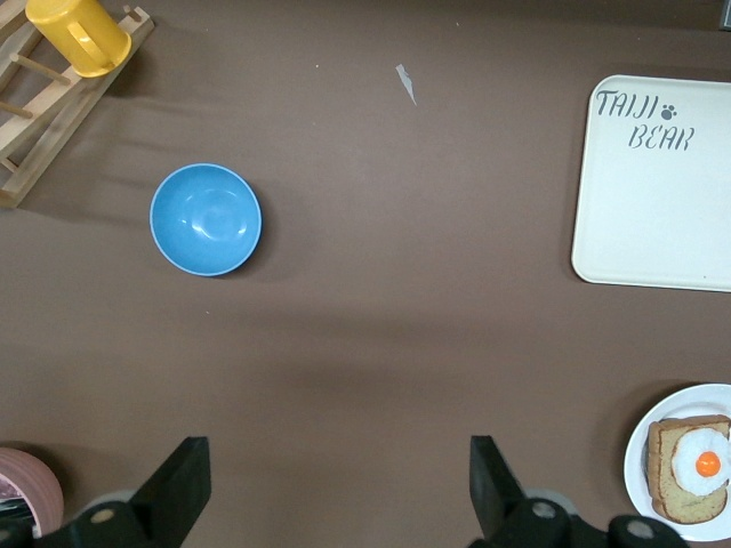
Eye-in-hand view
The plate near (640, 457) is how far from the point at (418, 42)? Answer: about 617 millimeters
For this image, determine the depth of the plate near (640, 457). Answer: about 588 millimeters
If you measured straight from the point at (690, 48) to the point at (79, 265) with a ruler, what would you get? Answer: about 839 millimeters
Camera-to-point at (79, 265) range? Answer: about 589 millimeters
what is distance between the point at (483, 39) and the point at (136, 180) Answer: about 482 millimeters
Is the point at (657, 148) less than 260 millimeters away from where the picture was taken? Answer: no
